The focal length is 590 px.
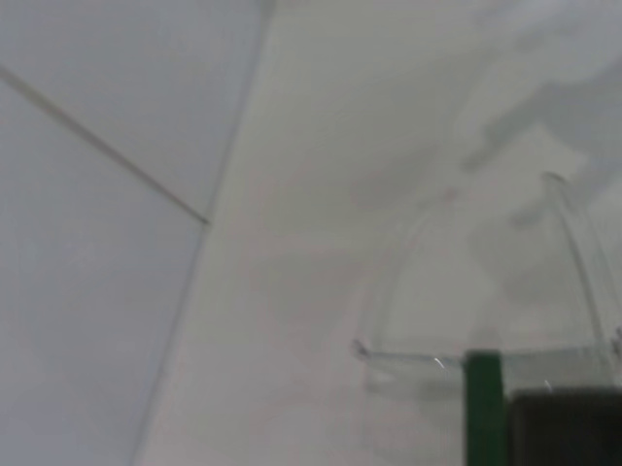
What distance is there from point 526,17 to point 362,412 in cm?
32.2

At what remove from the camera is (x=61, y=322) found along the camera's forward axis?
1.373ft

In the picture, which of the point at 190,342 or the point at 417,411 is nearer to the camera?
the point at 417,411

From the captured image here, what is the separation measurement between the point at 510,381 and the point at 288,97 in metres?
0.357

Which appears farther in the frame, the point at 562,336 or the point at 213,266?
the point at 213,266

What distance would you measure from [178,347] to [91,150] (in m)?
0.174

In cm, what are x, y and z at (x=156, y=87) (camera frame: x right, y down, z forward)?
(-12.7, -12.8, 51.2)

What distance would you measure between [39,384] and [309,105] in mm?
330

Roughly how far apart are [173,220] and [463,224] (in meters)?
0.250

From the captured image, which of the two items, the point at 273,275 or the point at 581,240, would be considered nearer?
the point at 581,240

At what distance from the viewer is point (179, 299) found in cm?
51.5

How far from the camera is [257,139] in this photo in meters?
0.580

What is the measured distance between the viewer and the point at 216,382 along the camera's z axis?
45.7 cm

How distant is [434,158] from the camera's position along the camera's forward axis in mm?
443

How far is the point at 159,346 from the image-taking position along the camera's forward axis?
1.619 ft

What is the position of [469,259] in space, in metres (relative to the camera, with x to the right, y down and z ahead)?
(0.107, 0.016, 0.385)

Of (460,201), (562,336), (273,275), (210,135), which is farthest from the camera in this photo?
(210,135)

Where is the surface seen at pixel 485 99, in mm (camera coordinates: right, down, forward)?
(135, -102, 444)

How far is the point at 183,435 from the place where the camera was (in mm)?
449

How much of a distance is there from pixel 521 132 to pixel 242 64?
1.029 feet

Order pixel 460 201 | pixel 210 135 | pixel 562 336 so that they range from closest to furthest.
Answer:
pixel 562 336 → pixel 460 201 → pixel 210 135

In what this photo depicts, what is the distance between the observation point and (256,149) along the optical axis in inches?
22.54

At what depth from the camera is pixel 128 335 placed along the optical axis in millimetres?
465
